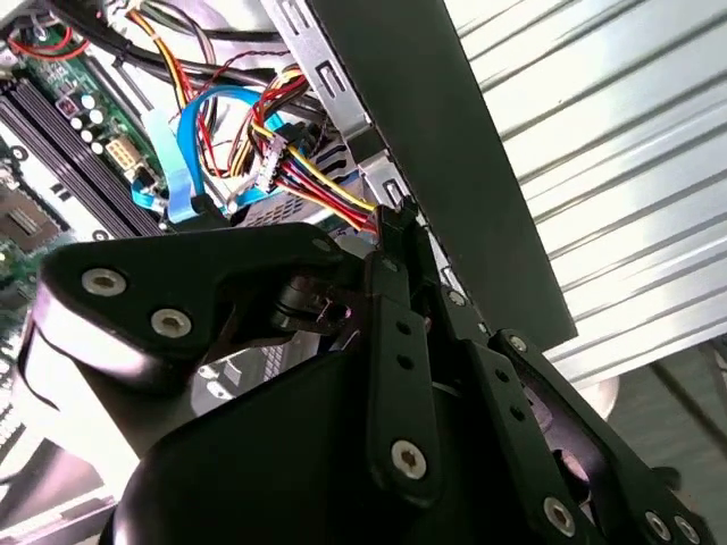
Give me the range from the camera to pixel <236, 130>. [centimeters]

31.1 centimeters

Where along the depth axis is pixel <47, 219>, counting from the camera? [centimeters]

33.4 centimeters

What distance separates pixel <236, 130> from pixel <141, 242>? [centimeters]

25.1 centimeters

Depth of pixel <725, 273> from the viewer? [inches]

15.8 inches

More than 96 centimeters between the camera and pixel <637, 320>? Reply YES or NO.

NO

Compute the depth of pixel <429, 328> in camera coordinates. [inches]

4.7 inches

